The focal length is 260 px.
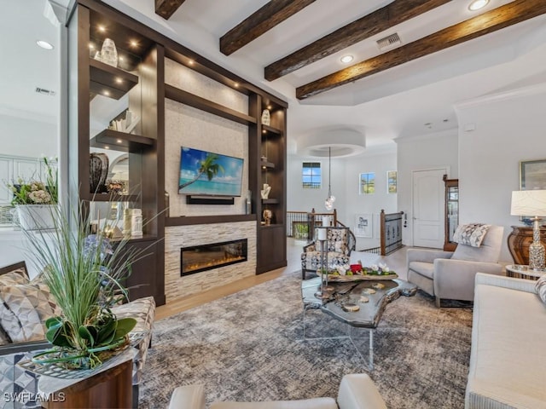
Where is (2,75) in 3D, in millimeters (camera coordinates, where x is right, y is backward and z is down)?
(-4307, -4078, -2055)

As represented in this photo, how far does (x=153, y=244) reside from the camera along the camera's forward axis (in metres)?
3.12

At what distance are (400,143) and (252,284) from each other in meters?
6.29

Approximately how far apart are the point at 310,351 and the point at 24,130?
6.82 meters

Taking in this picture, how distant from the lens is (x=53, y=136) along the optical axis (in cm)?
569

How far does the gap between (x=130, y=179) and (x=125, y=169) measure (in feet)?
0.47

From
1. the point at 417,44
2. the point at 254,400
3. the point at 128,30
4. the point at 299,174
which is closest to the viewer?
the point at 254,400

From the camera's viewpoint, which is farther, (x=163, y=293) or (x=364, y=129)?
(x=364, y=129)

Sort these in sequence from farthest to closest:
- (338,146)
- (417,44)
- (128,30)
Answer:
(338,146) → (417,44) → (128,30)

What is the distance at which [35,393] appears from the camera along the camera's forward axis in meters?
1.26

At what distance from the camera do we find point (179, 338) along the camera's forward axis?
2348mm

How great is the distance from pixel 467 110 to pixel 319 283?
4.70m

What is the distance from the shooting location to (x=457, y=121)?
18.5 feet

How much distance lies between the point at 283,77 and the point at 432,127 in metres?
4.20

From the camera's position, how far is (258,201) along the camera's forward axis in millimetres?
4691

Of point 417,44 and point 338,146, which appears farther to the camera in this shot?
point 338,146

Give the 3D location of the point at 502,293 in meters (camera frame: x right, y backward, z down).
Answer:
(1.86, -2.07, 0.72)

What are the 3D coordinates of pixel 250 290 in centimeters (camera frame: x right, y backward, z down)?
(-33, -370, 125)

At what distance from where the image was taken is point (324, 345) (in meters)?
2.24

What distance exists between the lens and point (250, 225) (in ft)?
15.0

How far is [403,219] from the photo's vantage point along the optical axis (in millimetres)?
7562

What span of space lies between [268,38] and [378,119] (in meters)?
3.46
